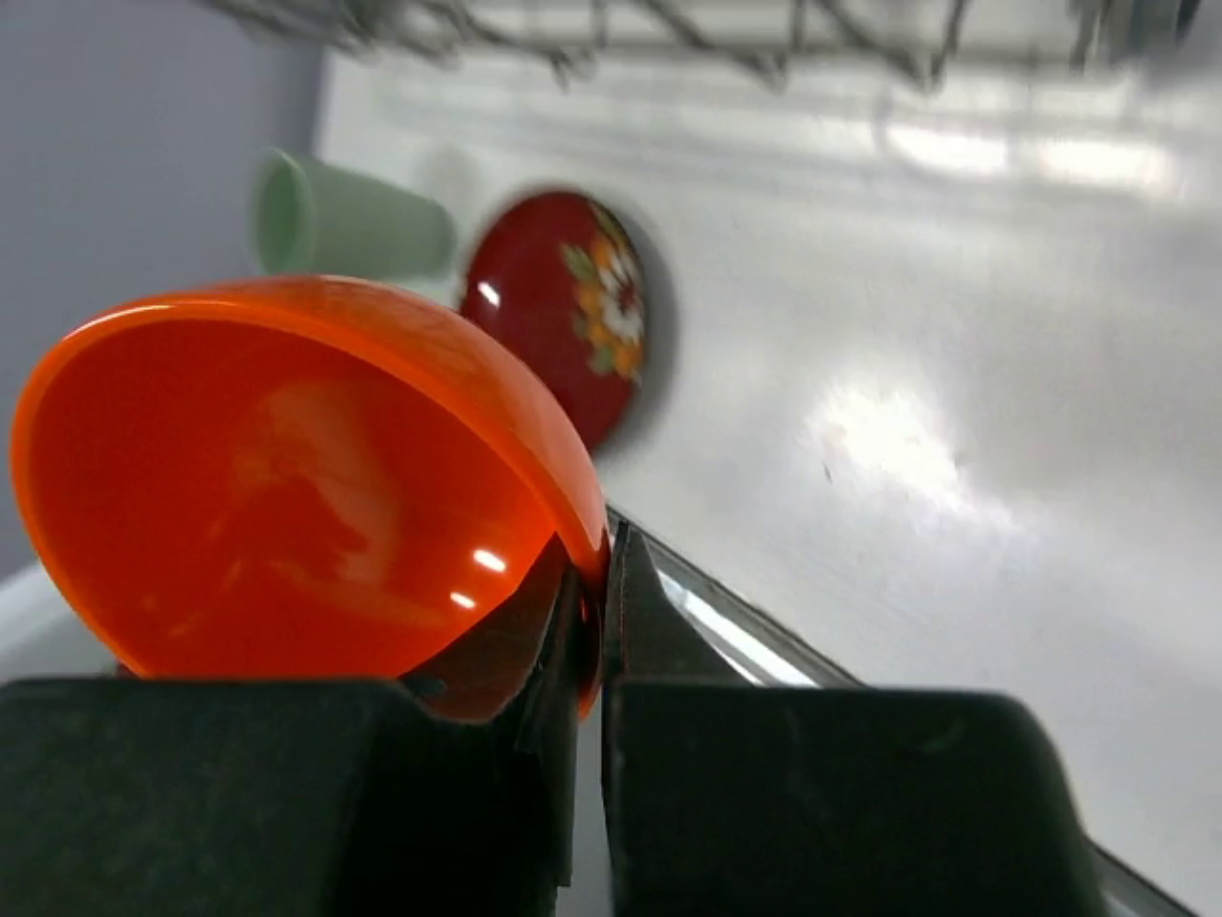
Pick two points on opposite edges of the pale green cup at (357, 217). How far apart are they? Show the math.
Actual size ≈ 12.2 cm
Edges: (250, 210), (450, 224)
Size in pixels = √((450 - 250)² + (224 - 210)²) = 200 px
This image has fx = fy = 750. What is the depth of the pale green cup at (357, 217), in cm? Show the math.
Depth = focal length × actual size / size in pixels = 750 × 12.2 / 200 = 45.8 cm
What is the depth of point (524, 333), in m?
0.447
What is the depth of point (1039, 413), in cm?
27.8
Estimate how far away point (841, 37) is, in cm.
31.2
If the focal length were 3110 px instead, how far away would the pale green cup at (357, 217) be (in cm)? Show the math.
Depth = focal length × actual size / size in pixels = 3110 × 12.2 / 200 = 189.7 cm
